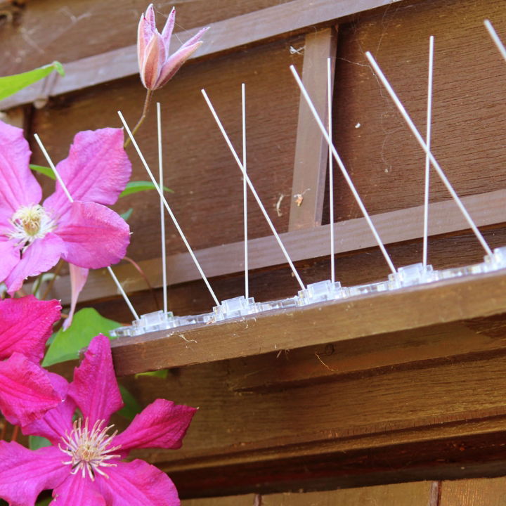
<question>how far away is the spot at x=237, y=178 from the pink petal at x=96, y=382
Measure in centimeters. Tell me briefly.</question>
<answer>Straight line: 15.8 centimeters.</answer>
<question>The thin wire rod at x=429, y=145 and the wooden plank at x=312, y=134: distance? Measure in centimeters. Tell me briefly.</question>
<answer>About 9.2 centimeters, straight-line.</answer>
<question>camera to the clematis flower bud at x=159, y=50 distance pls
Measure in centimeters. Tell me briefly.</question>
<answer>66.6 centimeters, roughly.</answer>
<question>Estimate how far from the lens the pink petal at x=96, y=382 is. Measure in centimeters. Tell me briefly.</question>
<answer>Roughly 64.1 centimeters.</answer>
